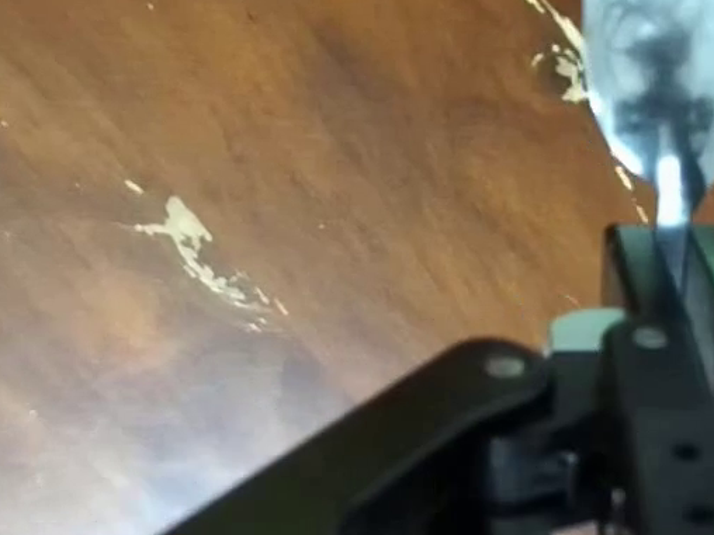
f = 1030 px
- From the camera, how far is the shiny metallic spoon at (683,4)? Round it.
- ~0.14 metres.
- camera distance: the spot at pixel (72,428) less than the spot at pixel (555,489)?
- No.
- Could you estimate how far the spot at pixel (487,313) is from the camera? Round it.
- ~0.31 metres.
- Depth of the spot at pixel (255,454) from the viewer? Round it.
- ~0.35 metres.
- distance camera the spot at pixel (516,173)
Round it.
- ~0.29 metres.
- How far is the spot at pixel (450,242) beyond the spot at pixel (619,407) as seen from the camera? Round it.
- ~0.20 metres.
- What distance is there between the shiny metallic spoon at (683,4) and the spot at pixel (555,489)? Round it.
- ~0.07 metres.
